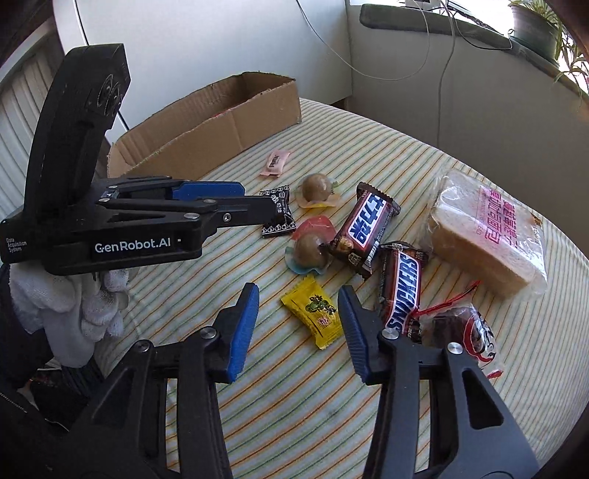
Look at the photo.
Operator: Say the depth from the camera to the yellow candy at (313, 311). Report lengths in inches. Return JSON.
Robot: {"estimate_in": 5.3}
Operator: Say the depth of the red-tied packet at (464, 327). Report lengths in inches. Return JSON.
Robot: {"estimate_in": 3.5}
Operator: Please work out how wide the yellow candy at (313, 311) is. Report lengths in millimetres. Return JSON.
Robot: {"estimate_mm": 24}
